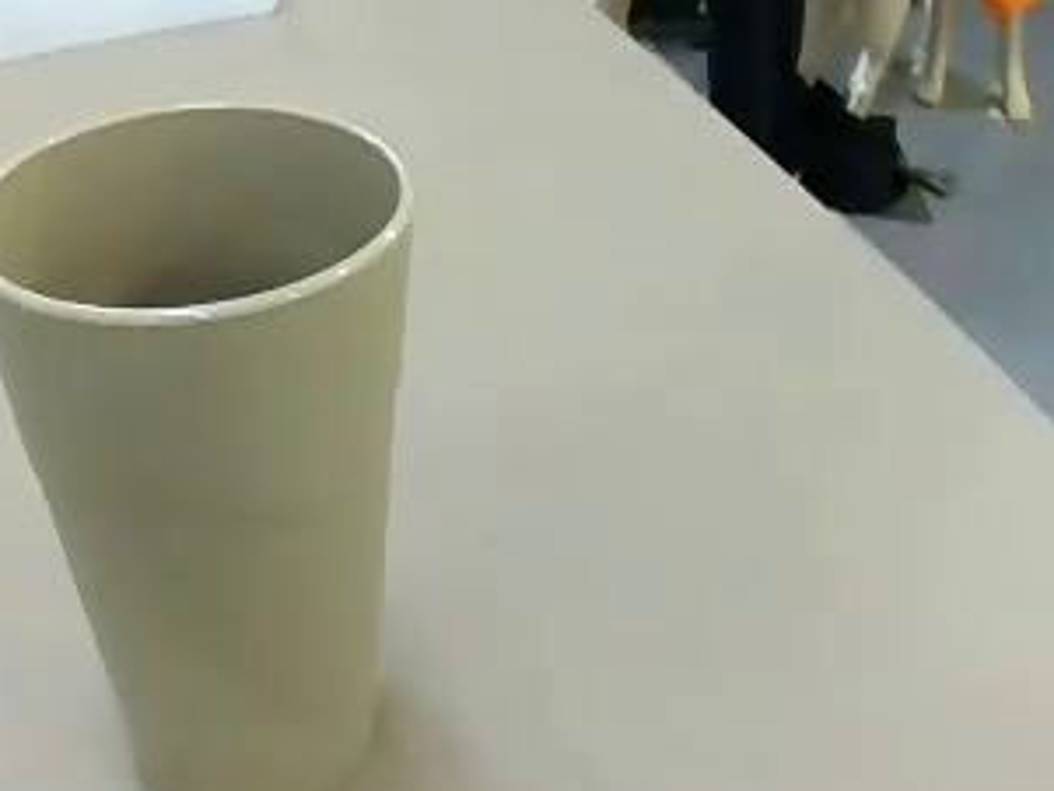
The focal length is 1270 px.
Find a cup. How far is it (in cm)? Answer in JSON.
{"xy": [208, 446], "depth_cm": 21.9}
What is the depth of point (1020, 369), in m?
1.97
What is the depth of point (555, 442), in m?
0.43
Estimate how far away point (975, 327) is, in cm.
205.5
